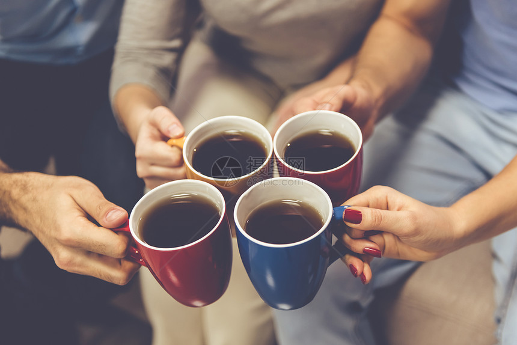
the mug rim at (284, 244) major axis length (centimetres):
8.5
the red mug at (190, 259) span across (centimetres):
8.6
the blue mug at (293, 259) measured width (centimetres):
9.4
